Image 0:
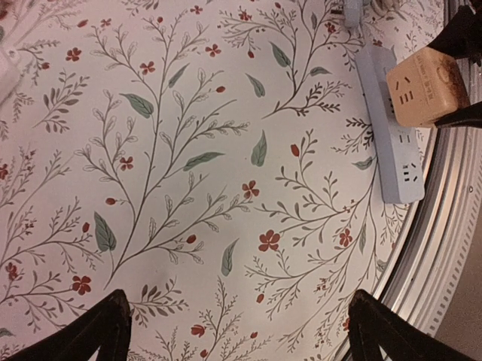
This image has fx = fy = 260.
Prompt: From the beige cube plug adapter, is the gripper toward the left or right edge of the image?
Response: Left.

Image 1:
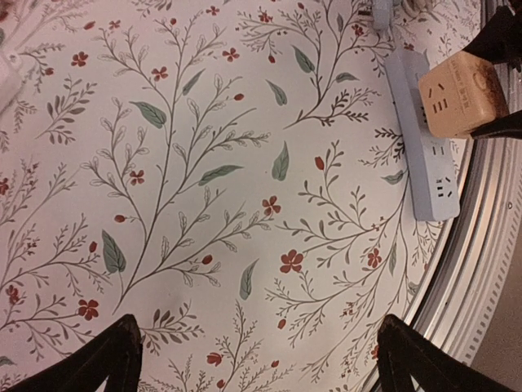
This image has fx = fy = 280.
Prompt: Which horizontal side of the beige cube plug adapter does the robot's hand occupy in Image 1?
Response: Left.

